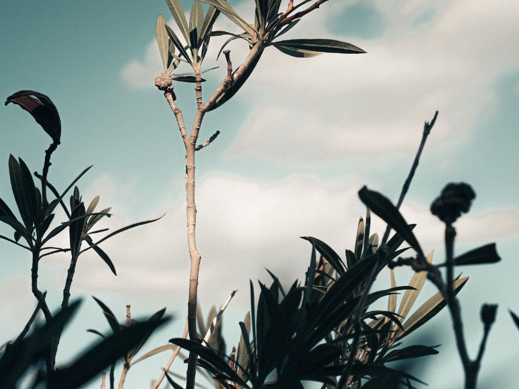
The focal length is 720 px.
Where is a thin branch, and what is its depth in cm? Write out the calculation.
Position in the image: (417, 159)
Edges: (397, 208), (436, 110)
Span in pixels = √((436 − 397)² + (208 − 110)²) = 105 px
Actual span ≈ 9.3 cm
Distance = focal length × actual span ÷ span in pixels = 720 × 9.3 ÷ 105 = 63.8 cm
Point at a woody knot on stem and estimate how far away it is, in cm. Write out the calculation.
Position in the image: (453, 202)
Edges: (437, 217), (470, 186)
Span in pixels = √((470 − 437)² + (217 − 186)²) = 45 px
Actual span ≈ 3.3 cm
Distance = focal length × actual span ÷ span in pixels = 720 × 3.3 ÷ 45 = 52.8 cm
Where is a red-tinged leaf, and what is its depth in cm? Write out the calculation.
Position in the image: (40, 111)
Edges: (18, 91), (61, 132)
Span in pixels = √((61 − 18)² + (132 − 91)²) = 59 px
Actual span ≈ 7.5 cm
Distance = focal length × actual span ÷ span in pixels = 720 × 7.5 ÷ 59 = 91.5 cm
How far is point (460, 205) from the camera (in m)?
0.52
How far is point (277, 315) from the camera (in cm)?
72.5
